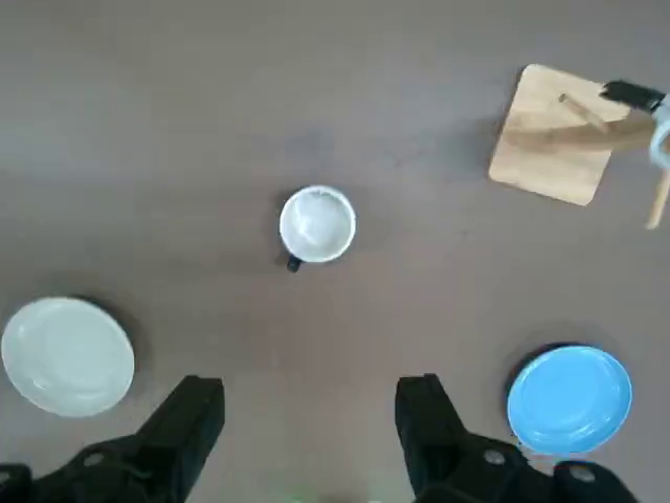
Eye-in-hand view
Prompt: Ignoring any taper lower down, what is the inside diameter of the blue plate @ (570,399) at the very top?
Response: 18.2 cm

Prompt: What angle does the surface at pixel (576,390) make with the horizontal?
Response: 2°

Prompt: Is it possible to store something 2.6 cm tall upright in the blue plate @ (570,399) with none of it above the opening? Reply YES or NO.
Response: NO

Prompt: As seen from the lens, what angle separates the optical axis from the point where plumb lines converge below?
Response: 12°

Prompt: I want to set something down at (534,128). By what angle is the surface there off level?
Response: 2°

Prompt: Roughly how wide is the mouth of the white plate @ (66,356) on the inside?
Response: 18.3 cm

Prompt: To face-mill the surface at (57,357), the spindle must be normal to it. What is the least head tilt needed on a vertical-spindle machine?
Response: 1°

